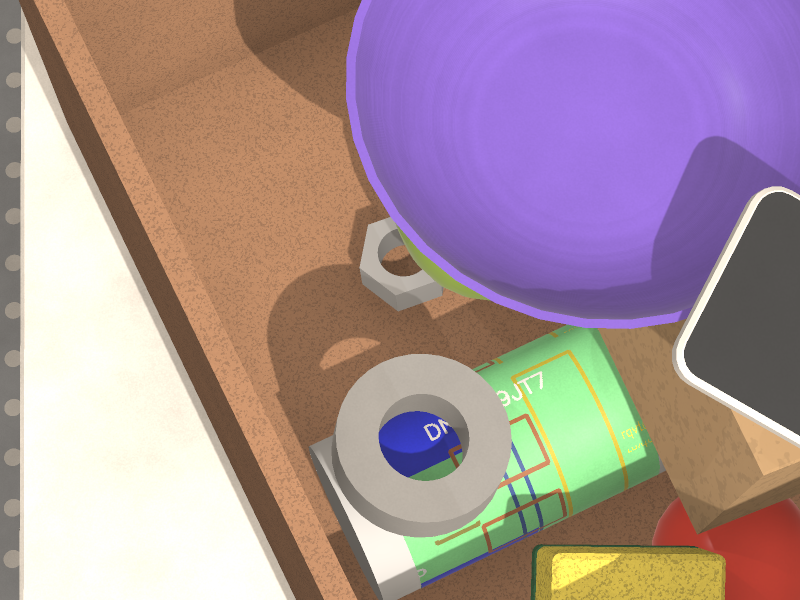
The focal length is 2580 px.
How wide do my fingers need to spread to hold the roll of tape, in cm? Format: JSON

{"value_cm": 6.1}

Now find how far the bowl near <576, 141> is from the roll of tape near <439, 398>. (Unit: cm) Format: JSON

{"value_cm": 10.7}

